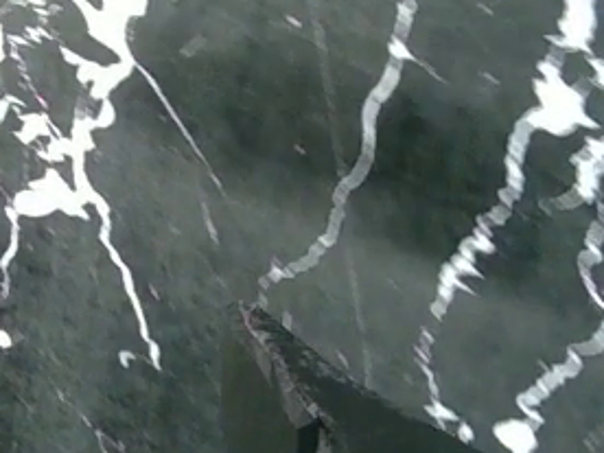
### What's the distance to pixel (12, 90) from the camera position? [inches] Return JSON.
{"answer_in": 8.2}

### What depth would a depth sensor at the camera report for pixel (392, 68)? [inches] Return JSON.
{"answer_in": 7.2}

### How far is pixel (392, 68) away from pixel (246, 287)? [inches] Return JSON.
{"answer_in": 2.3}

